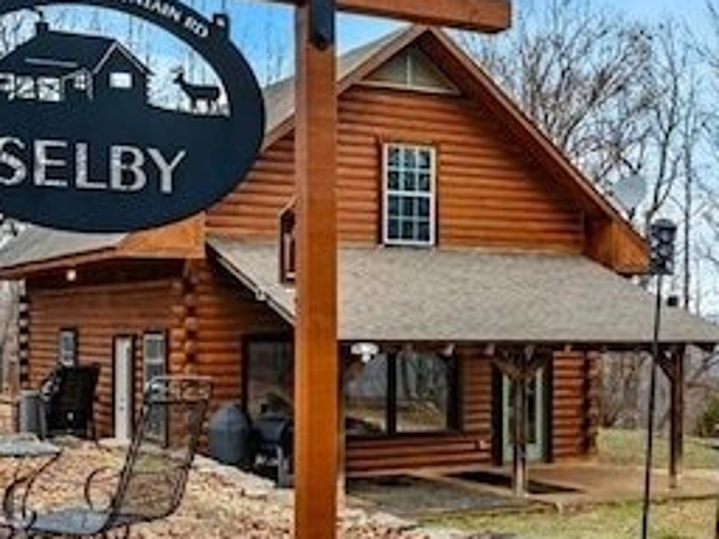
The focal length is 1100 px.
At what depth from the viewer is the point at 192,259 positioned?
12394 mm

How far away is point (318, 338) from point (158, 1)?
113cm

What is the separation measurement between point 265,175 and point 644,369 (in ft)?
52.8

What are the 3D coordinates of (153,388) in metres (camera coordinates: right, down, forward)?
(-1.19, 0.69, 6.33)

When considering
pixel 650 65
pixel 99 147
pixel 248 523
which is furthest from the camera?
pixel 650 65

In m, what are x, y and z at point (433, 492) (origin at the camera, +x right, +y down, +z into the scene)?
(0.84, 2.51, 12.19)

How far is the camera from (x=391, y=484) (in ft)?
42.1

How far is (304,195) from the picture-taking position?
3.52 m

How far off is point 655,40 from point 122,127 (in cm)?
2417

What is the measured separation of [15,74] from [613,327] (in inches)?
405

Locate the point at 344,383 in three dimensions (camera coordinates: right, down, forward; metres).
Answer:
(-0.17, 1.26, 12.05)

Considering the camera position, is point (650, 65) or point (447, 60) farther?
point (650, 65)

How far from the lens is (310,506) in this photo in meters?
3.48

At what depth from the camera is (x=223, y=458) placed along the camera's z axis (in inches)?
481

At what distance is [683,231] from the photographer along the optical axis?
25.9 m

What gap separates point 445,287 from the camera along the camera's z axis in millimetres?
12863

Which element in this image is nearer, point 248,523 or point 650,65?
point 248,523

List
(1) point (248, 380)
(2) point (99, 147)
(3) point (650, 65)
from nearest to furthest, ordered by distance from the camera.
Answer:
1. (2) point (99, 147)
2. (1) point (248, 380)
3. (3) point (650, 65)

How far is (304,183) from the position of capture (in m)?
3.52

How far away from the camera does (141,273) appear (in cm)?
1392

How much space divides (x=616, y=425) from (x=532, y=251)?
13335mm

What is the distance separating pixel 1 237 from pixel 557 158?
1560 cm

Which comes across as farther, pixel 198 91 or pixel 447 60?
pixel 447 60
